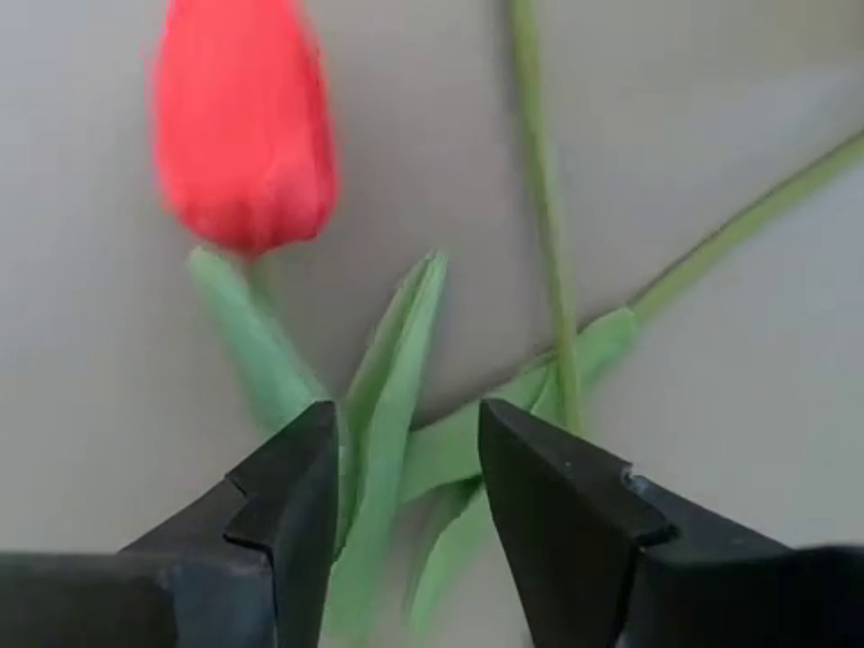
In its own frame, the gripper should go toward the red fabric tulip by 27 millimeters left and 51 millimeters up.
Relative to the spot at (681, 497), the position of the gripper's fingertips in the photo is higher.
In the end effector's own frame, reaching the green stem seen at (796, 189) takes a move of 111 millimeters right, 38 millimeters up and 64 millimeters forward.
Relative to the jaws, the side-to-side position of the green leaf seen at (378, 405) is 4 millimeters left.
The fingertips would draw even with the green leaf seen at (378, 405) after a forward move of 21 millimeters.
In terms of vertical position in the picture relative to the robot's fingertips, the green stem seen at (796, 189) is further up.
